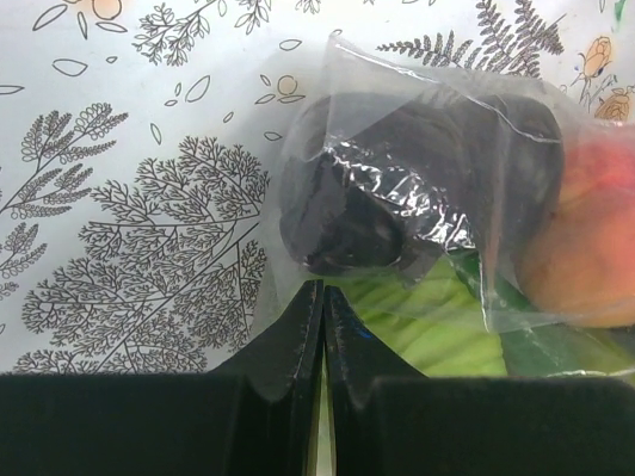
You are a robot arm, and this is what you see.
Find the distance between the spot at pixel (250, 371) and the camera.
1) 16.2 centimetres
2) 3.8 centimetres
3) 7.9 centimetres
3
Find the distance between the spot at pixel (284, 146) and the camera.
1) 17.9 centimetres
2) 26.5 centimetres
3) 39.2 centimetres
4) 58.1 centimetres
1
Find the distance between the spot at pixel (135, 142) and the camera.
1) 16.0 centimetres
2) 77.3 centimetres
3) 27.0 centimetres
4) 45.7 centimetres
1
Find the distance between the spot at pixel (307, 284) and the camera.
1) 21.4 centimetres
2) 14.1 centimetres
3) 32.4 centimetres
2
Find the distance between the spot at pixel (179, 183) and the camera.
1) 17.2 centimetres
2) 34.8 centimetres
1
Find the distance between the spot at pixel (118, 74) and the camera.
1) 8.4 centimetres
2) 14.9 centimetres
2
